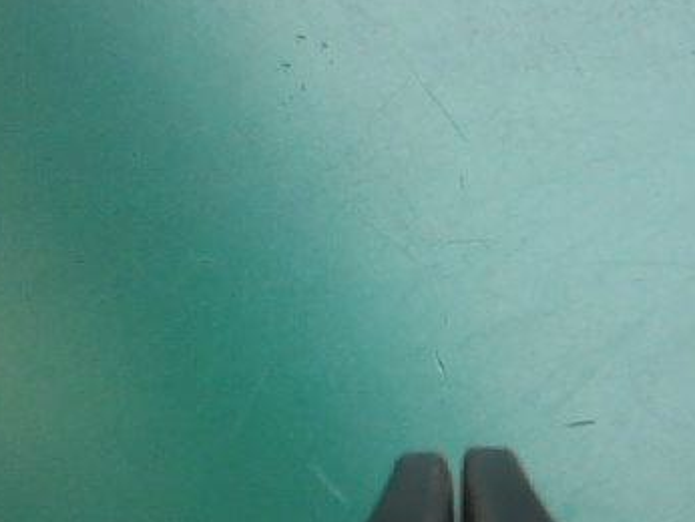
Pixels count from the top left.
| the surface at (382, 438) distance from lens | 340 millimetres. |
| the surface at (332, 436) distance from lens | 344 millimetres. |
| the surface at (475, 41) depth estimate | 387 millimetres. |
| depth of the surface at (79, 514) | 356 millimetres. |
